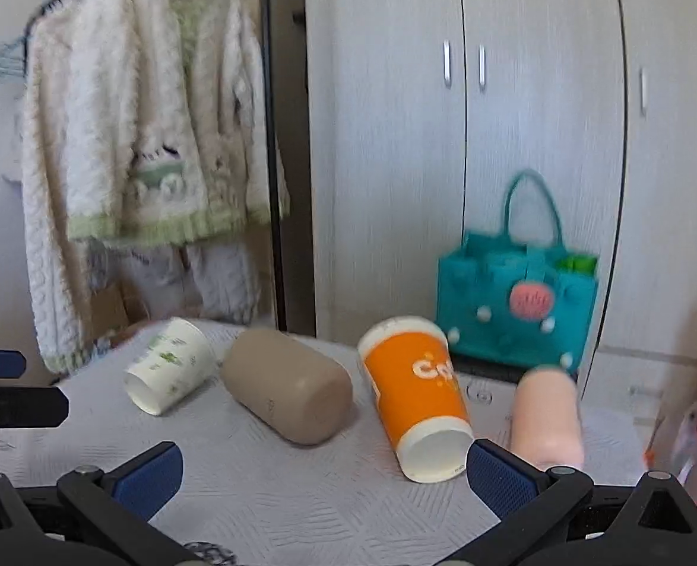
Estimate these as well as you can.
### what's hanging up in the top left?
a cream knitted cardigan with green trim

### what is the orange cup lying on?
the table with a pale textured cover

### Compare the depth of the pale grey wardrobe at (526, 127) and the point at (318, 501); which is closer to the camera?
point at (318, 501)

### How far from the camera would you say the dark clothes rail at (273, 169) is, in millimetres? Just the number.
783

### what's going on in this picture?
a gripper is reaching over a table with cups and rounded containers lying on it, with a teal bag, a wardrobe and a hanging knitted cardigan behind.

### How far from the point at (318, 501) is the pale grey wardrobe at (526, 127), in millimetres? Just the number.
821

